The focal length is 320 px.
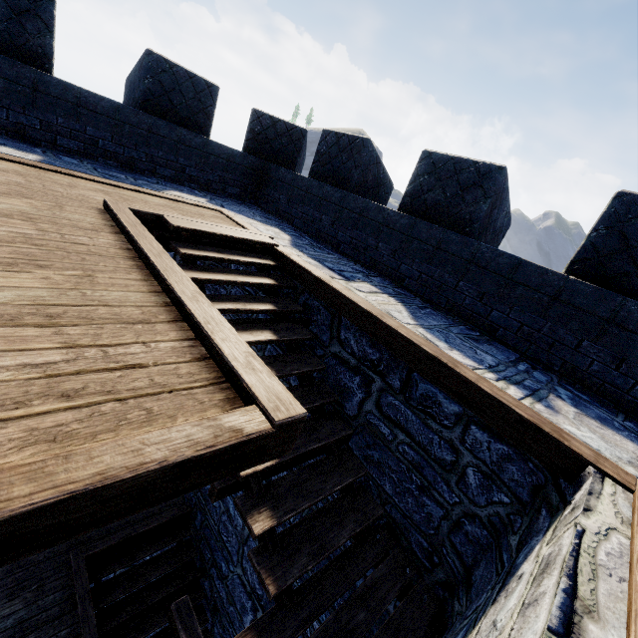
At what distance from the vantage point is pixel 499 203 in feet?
14.9

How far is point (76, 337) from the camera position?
4.64ft

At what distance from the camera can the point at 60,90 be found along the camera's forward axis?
16.0 feet

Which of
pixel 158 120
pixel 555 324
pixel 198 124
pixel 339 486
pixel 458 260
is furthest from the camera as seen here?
pixel 198 124

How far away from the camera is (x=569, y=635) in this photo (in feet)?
3.25

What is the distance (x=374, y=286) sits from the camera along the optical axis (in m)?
4.40

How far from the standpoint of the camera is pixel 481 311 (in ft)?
13.5

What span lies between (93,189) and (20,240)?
2177 mm

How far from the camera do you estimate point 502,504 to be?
259 centimetres

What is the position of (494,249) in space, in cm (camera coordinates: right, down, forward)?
(221, -87, 400)

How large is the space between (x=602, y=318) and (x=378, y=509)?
301 centimetres

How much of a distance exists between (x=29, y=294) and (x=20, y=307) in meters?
0.14

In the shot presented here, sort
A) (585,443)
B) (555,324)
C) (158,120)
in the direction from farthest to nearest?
1. (158,120)
2. (555,324)
3. (585,443)

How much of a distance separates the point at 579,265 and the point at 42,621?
8730 millimetres

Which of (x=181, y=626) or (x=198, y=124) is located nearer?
(x=181, y=626)

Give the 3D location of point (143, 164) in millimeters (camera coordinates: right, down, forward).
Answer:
(-3322, -2908, 6023)

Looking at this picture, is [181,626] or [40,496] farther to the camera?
[181,626]

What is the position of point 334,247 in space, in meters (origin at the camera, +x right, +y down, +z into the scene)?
(0.29, -1.33, 5.94)

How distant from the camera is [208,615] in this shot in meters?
6.59

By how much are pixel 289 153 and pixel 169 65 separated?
9.18 ft

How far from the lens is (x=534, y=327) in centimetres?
372

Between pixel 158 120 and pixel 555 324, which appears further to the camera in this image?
pixel 158 120

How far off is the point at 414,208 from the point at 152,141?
194 inches
